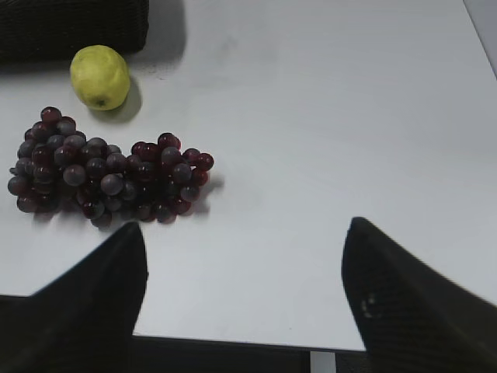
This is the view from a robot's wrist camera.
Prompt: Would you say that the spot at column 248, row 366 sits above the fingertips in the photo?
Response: no

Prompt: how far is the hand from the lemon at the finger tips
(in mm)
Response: 355mm

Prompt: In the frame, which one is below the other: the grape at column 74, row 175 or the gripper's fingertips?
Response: the gripper's fingertips

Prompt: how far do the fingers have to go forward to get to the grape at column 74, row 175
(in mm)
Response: 215mm

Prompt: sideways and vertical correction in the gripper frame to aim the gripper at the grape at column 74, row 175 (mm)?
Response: 149mm left / 71mm down

